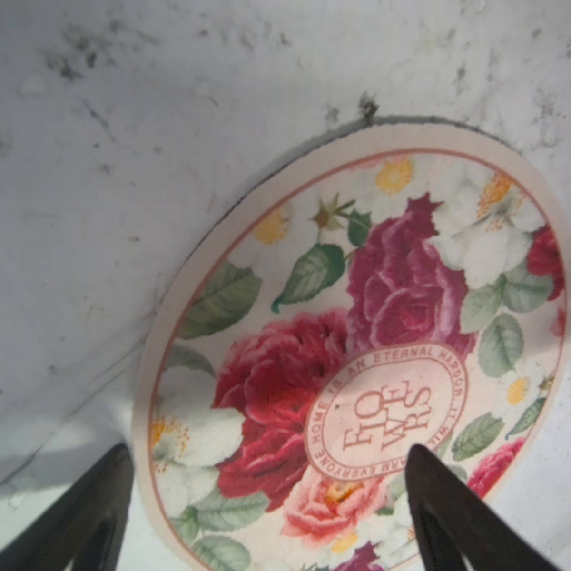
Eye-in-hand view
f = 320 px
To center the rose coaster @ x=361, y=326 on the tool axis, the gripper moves 2.9 centimeters right and 2.8 centimeters up.
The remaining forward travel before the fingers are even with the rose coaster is 2.6 centimeters.
